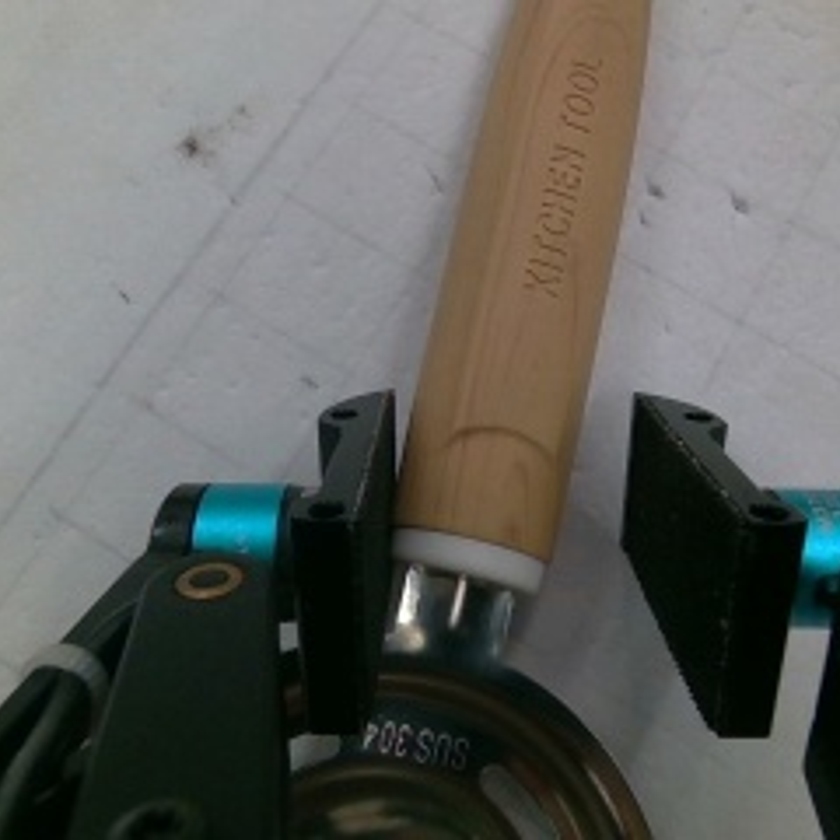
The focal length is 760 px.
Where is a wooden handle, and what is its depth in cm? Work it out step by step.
Pixel: (516, 327)
Endpoints: (448, 265), (602, 298)
Size in pixels = √((602 − 448)² + (298 − 265)²) = 157 px
True size ≈ 1.9 cm
Depth = focal length × true size ÷ size in pixels = 760 × 1.9 ÷ 157 = 9.2 cm
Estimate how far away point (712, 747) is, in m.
0.103
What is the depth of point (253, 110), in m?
0.123
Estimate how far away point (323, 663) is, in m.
0.069
